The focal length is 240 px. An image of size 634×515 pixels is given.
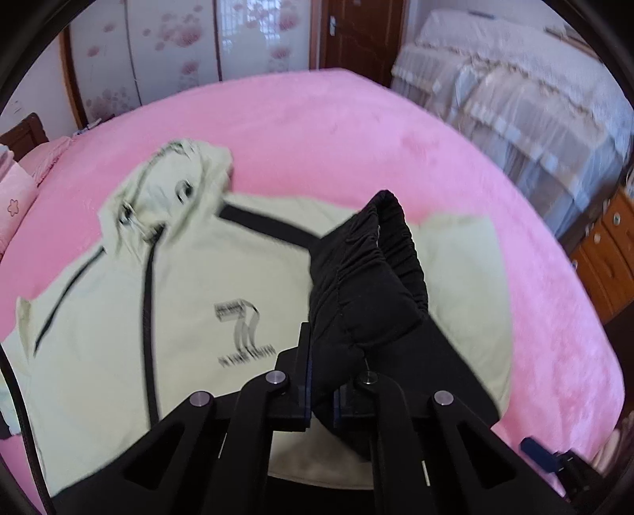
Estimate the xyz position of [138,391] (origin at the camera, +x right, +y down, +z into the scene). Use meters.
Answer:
(-0.161, 0.111, 0.156)

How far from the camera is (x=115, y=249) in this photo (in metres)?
0.242

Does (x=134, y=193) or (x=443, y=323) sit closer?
(x=443, y=323)

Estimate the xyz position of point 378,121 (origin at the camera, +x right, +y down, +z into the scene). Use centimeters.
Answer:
(14.9, -35.1, 49.5)

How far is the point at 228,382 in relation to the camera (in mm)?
174

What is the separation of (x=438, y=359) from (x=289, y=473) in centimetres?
14.2

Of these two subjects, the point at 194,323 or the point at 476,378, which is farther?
the point at 194,323

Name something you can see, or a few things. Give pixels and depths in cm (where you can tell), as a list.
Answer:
- wooden drawer chest [610,253]
- pink pillow [15,197]
- frilled pale cover [515,99]
- dark wooden door [356,35]
- pink plush blanket [356,131]: 45.4 cm

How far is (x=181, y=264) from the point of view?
238 millimetres

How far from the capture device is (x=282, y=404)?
0.224 feet

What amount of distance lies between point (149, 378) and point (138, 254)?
0.508 feet

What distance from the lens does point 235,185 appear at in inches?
12.89

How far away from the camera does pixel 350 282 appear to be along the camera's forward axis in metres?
0.112

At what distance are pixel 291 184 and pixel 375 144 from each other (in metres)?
0.211

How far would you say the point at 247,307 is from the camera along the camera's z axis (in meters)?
0.214

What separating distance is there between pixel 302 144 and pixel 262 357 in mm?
376

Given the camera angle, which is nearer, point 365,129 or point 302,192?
point 302,192

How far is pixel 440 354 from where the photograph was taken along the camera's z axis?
0.165 m
